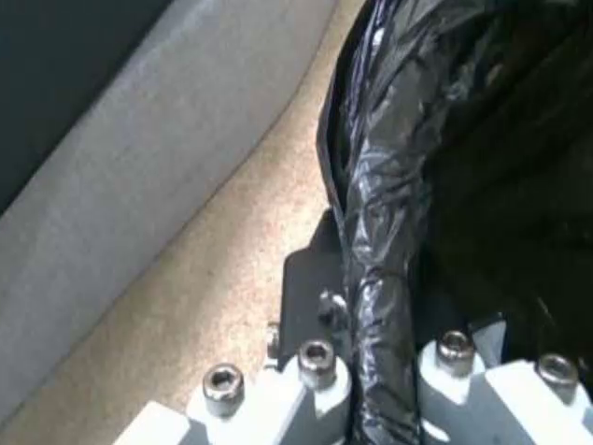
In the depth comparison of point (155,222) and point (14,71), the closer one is point (14,71).
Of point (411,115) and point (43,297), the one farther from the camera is point (43,297).
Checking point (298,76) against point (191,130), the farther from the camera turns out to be point (298,76).
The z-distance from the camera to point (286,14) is 59.2 cm.
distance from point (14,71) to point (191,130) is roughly 20.5 cm
